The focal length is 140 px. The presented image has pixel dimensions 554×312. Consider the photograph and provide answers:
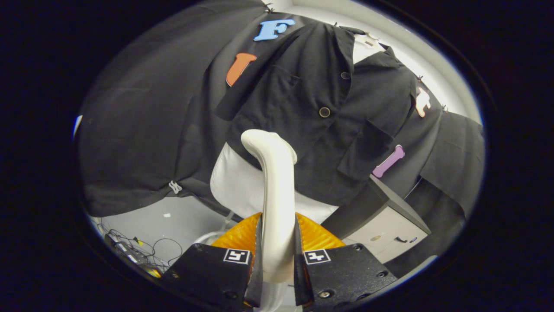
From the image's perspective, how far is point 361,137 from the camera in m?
0.25

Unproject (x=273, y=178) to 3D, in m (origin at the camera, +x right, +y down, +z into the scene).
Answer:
(-0.007, 0.023, 0.134)

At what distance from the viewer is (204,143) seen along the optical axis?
34.12 inches

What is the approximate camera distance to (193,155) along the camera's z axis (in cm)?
88.0

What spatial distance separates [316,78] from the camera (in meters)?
0.23

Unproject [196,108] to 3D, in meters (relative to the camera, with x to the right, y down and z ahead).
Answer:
(-0.548, -0.370, 0.730)

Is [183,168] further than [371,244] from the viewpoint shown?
Yes

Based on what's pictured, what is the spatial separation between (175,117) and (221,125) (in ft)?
1.03

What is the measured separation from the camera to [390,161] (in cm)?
76.6

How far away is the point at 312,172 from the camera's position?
0.857ft

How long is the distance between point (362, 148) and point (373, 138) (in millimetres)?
41

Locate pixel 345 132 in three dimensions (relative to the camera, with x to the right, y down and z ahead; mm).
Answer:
(128, -57, 252)

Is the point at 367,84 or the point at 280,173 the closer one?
the point at 280,173

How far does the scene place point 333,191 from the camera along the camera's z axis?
0.887 ft

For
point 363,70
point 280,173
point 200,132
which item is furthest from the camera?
point 200,132

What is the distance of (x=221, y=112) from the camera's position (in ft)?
0.92

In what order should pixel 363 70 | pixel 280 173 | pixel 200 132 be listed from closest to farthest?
pixel 280 173 → pixel 363 70 → pixel 200 132

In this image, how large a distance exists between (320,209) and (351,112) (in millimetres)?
250

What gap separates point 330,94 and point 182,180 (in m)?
1.22

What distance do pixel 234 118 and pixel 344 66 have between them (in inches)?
11.03

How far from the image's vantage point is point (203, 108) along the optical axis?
0.75m

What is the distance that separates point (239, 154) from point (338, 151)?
19.2 centimetres

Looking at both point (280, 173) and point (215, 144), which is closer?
point (280, 173)
